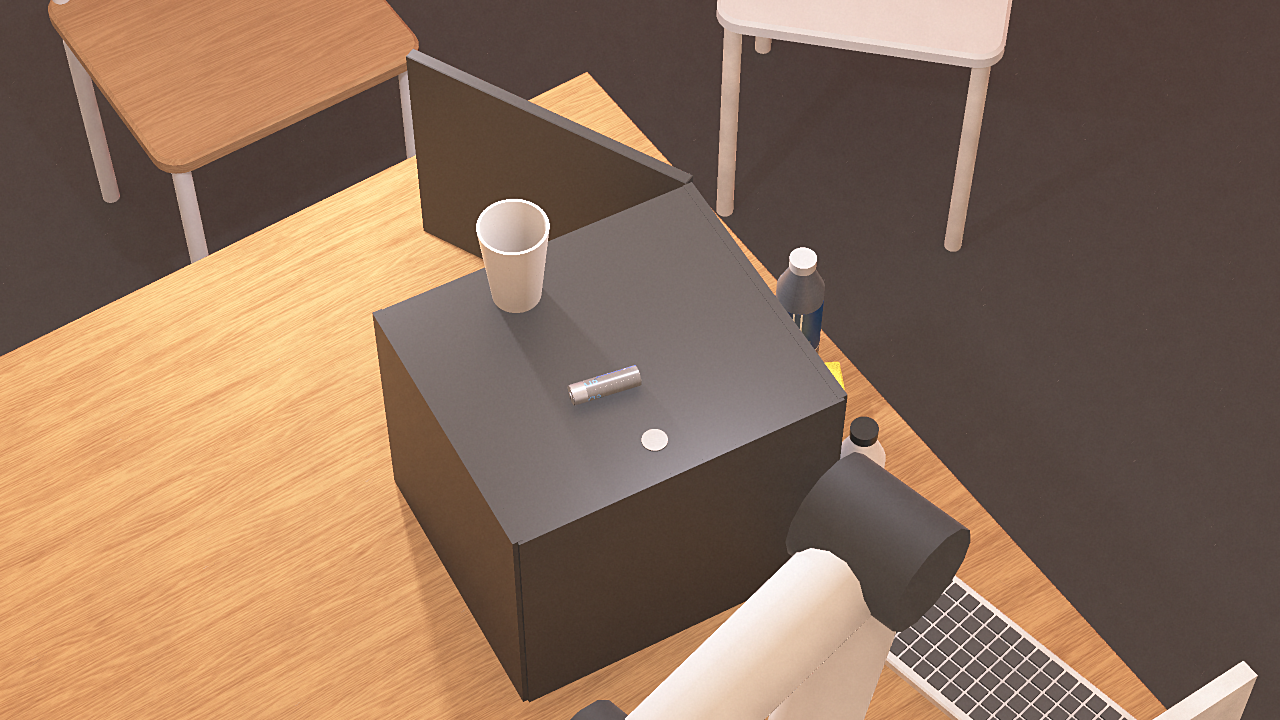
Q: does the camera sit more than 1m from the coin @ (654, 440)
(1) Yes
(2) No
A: 1
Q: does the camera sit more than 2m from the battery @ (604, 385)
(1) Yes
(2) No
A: 1
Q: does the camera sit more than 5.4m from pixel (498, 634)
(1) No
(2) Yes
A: 1
